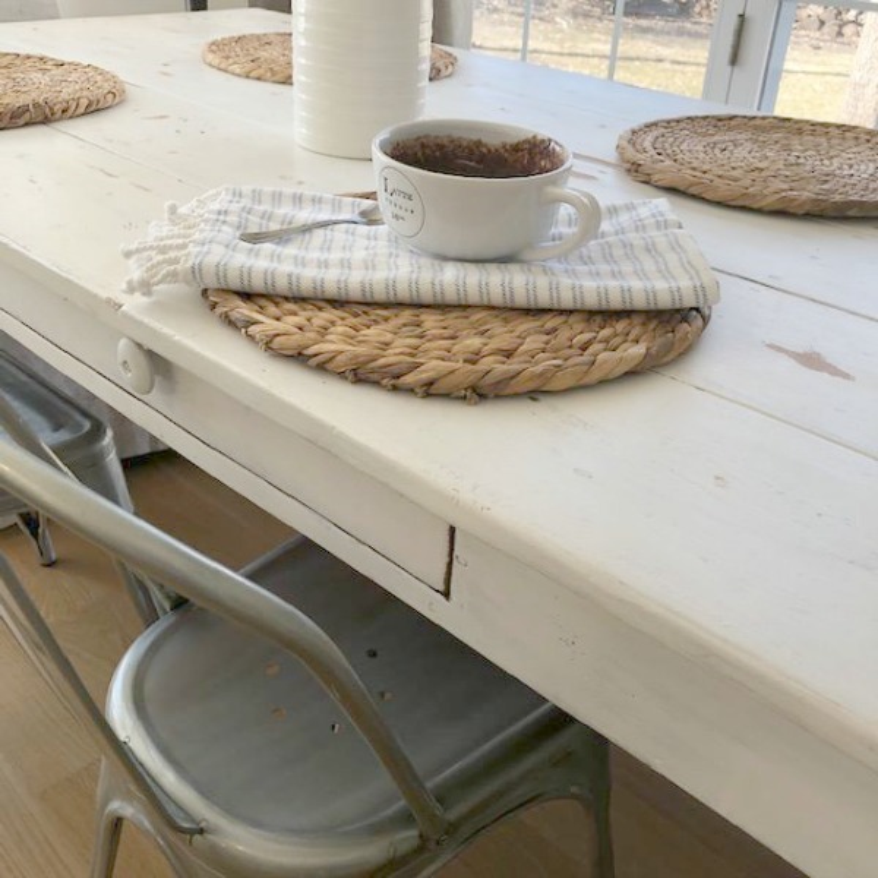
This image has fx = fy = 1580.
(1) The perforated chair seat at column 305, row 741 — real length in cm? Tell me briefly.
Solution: Tip to tip, the perforated chair seat at column 305, row 741 measures about 34.1 centimeters.
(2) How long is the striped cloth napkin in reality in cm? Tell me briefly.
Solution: The estimated length of the striped cloth napkin is 38.3 centimeters.
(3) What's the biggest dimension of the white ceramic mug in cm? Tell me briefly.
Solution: At its longest, the white ceramic mug measures roughly 14.9 centimeters.
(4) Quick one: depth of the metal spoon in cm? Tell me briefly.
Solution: The distance from the camera to the metal spoon is 106.3 centimeters.
